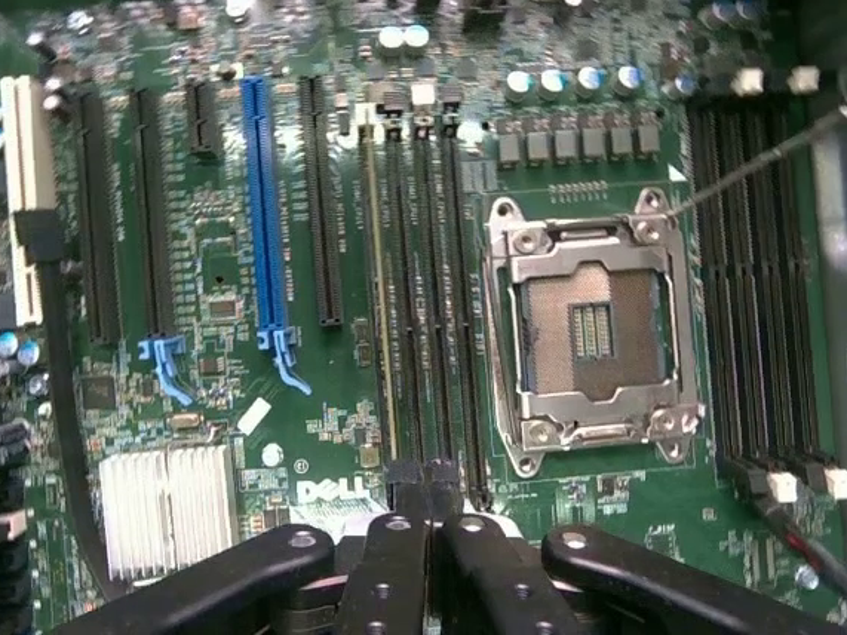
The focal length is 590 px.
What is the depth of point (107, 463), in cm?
20.4
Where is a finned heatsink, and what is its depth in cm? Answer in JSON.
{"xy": [166, 509], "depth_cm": 20.4}
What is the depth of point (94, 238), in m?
0.210
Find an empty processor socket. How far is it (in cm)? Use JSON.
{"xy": [594, 328], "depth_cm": 21.6}
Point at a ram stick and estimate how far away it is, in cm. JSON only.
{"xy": [380, 295], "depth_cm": 21.3}
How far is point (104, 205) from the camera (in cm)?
21.1
